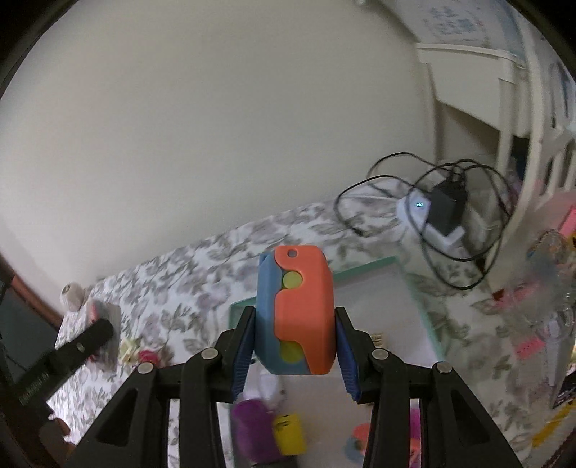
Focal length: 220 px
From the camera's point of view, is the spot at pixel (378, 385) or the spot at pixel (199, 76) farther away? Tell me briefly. That's the spot at pixel (199, 76).
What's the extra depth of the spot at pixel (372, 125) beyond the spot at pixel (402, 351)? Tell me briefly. by 15.0cm
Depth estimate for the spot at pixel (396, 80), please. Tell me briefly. The spot at pixel (396, 80) sits about 28.4cm away.
